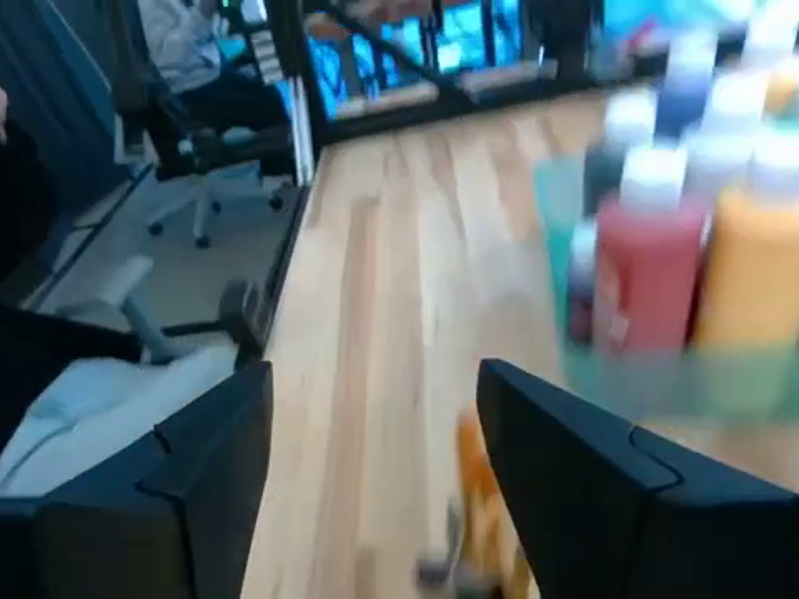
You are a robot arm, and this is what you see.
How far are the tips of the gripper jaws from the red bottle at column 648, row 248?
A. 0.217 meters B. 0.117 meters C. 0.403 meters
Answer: A.
